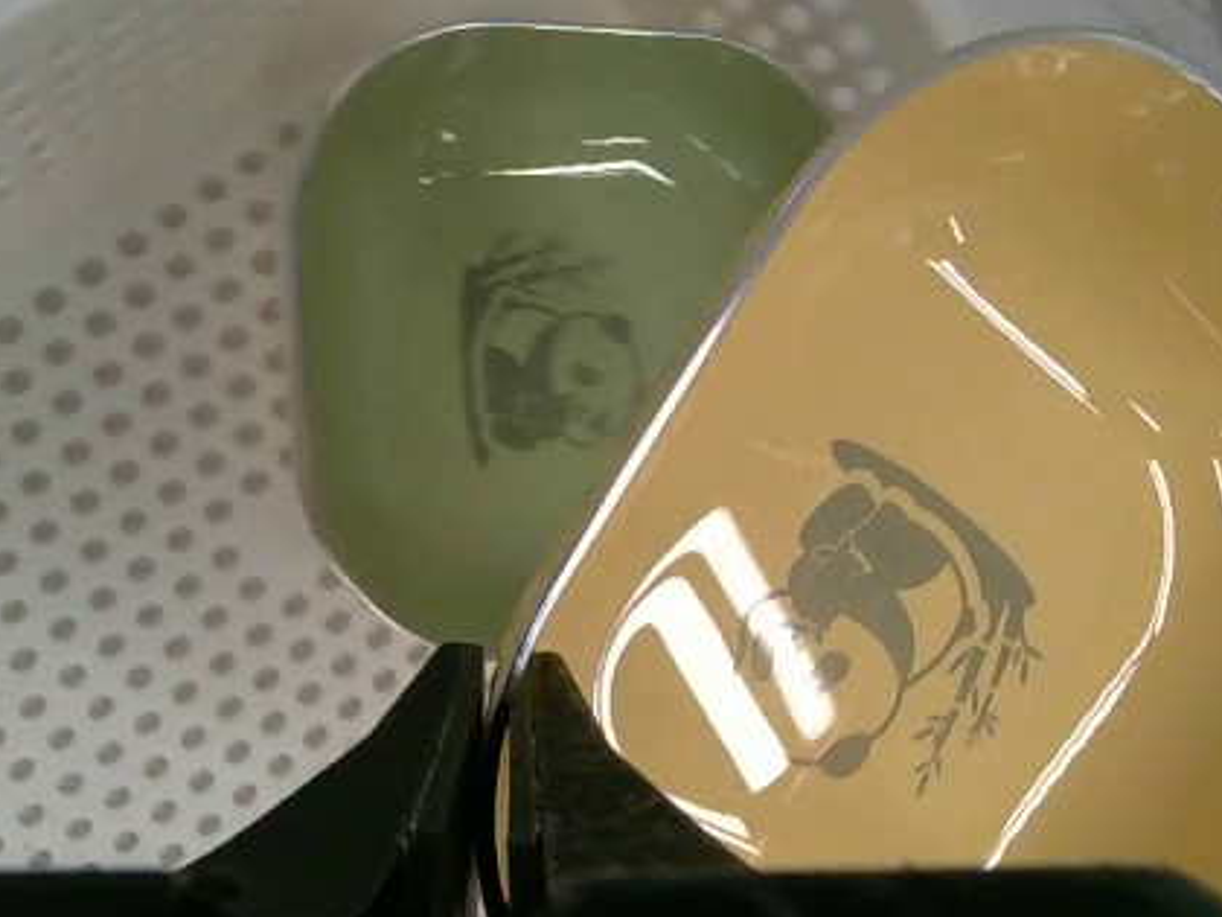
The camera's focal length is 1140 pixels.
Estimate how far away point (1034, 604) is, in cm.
17.8
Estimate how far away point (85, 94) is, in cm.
23.3
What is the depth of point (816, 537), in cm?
16.5
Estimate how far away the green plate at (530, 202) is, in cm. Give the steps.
Real size ≈ 13.6 cm
Opposite edges: (320, 531), (638, 33)
Size in pixels = sqrt((638 - 320)^2 + (531 - 33)^2) = 591 px
Distance = focal length * real size / size in pixels = 1140 * 13.6 / 591 = 26.2 cm
